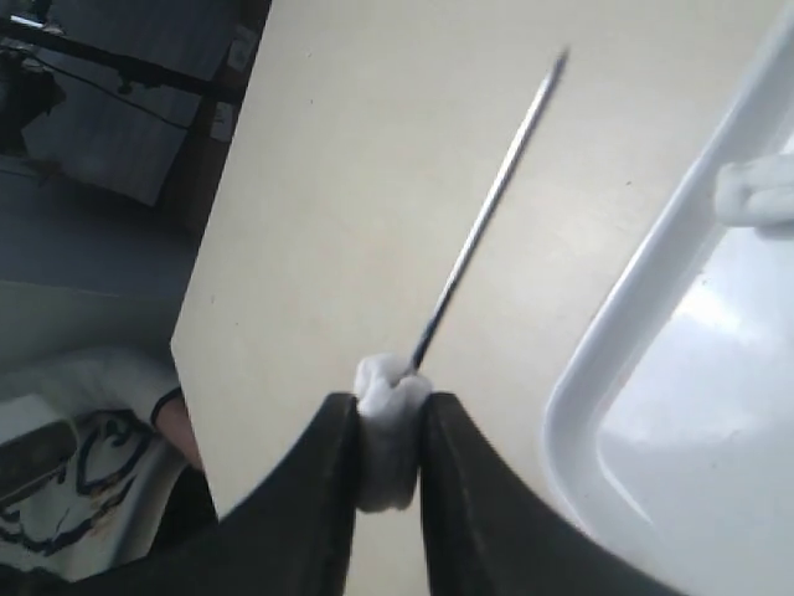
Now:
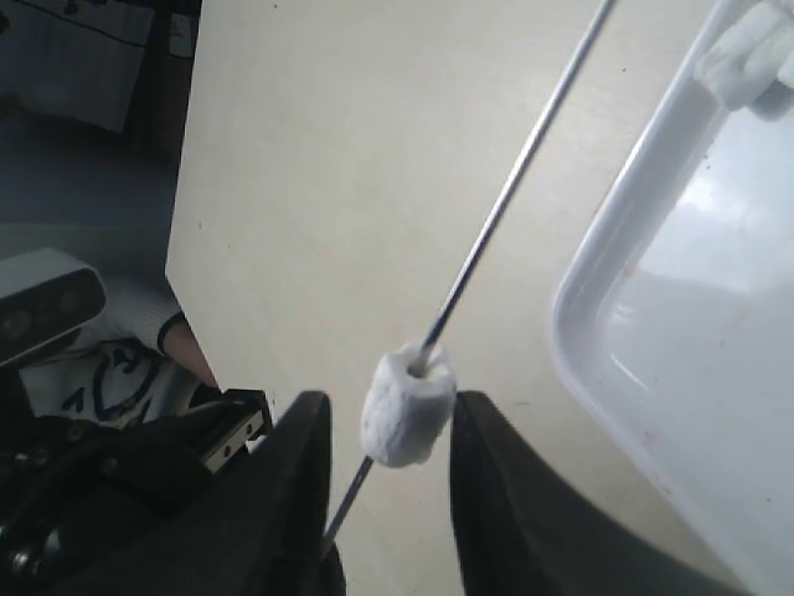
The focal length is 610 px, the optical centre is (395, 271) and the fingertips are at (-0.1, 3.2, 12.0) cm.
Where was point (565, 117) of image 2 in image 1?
[568, 223]
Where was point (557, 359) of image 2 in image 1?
[546, 464]
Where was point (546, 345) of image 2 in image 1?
[537, 450]
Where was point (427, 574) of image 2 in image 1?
out of view
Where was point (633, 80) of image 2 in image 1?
[637, 193]
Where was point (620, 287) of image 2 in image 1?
[614, 396]
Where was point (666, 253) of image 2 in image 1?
[662, 364]
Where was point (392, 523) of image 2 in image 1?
out of view
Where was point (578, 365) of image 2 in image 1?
[567, 475]
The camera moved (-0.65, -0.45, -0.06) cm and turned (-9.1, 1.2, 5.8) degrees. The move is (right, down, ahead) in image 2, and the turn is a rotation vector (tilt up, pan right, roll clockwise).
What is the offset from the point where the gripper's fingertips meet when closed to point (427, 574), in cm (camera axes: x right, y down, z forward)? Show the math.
In image 1: out of view, so can't triangulate
Estimated depth ≈ 31.3 cm
Right of the camera ≈ 1.6 cm
Down from the camera ≈ 15.4 cm
Offset = (right, down, depth) − fingertips = (1.6, 15.4, 31.3) − (-0.1, 3.2, 12.0) = (1.7, 12.2, 19.3) cm
If I closed now, would that point be between the fingertips? no
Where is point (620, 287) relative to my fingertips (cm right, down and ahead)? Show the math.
In image 1: (614, 396)
Lens distortion: small, but there's too little parallax to triangulate reliably
Estimated depth ≈ 21.6 cm
Right of the camera = (x − centre x) × depth ÷ focal length = (620 − 395) × 21.6 ÷ 610 = 8.0 cm
Down from the camera = (y − centre y) × depth ÷ focal length = (287 − 271) × 21.6 ÷ 610 = 0.6 cm
Offset = (right, down, depth) − fingertips = (8.0, 0.6, 21.6) − (-0.1, 3.2, 12.0) = (8.1, -2.6, 9.6) cm
If I closed now, would that point be between the fingertips? no
